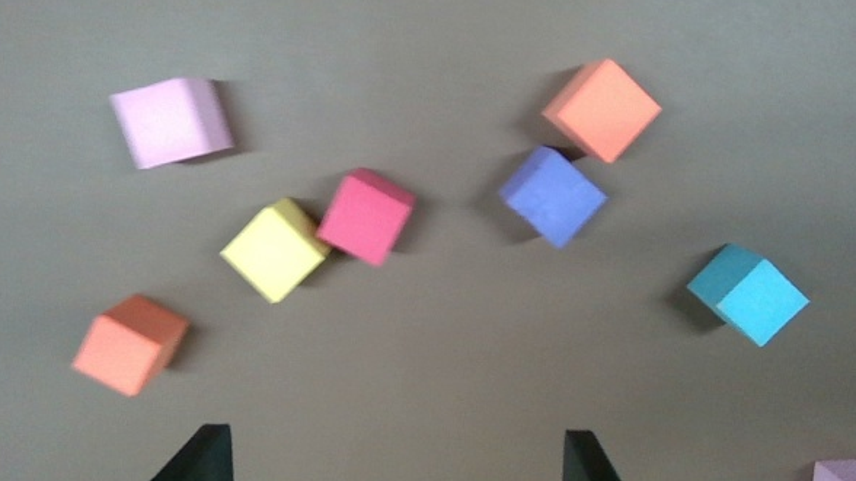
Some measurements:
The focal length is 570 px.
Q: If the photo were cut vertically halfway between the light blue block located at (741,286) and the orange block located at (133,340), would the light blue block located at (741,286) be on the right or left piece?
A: right
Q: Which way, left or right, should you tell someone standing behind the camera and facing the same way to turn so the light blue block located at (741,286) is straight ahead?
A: right
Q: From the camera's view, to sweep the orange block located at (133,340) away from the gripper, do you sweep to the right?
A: no
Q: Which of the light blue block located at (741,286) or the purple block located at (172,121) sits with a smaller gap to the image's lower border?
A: the light blue block
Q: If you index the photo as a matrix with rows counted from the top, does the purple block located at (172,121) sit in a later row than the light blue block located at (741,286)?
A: no
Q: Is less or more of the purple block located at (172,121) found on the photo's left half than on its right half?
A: more
